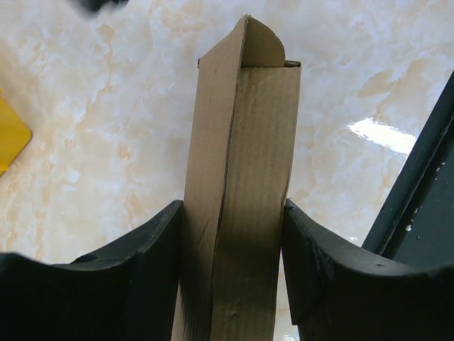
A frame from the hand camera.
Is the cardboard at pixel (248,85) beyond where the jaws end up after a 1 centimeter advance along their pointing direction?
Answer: yes
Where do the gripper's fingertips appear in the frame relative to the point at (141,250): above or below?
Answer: above
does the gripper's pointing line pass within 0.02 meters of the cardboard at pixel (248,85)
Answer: no
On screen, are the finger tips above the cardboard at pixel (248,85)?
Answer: no
